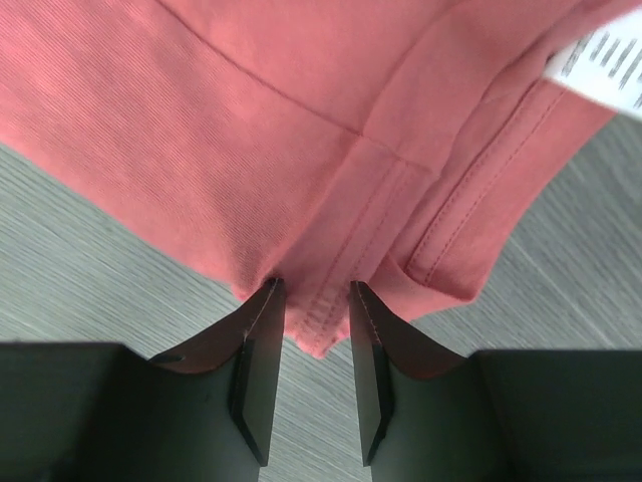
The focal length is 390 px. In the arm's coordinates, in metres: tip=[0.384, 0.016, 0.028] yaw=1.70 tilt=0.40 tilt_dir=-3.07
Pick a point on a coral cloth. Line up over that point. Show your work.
Coral cloth: at (322, 145)
Where the gripper would land: (315, 288)
Offset right in the image ≈ 0.003 m
Offset up in the image ≈ 0.053 m
Image right, in the arm's axes = (cos(yaw), sin(yaw)) = (cos(1.70), sin(1.70)) = (-0.129, 0.992)
Image up, in the arm's axes = (-sin(yaw), cos(yaw)) = (-0.992, -0.129)
Move = offset right × image right + offset up × image up = 0.003 × (-0.129, 0.992) + 0.053 × (-0.992, -0.129) = (-0.053, -0.004) m
Target = tip + move = (0.384, 0.016) + (-0.053, -0.004) = (0.331, 0.012) m
Length of the move = √((-0.053)² + (-0.004)²) = 0.053 m
Lined up before moving (within 0.02 m)? 0.053 ≥ 0.02, so no
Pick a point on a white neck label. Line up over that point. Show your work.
White neck label: at (600, 67)
Where the gripper would land: (315, 288)
Offset right in the image ≈ 0.088 m
Offset up in the image ≈ 0.078 m
Image right, in the arm's axes = (cos(yaw), sin(yaw)) = (cos(1.70), sin(1.70)) = (-0.129, 0.992)
Image up, in the arm's axes = (-sin(yaw), cos(yaw)) = (-0.992, -0.129)
Move = offset right × image right + offset up × image up = 0.088 × (-0.129, 0.992) + 0.078 × (-0.992, -0.129) = (-0.089, 0.077) m
Target = tip + move = (0.384, 0.016) + (-0.089, 0.077) = (0.295, 0.093) m
Length of the move = √((-0.089)² + 0.077²) = 0.118 m
Lined up before moving (within 0.02 m)? 0.118 ≥ 0.02, so no
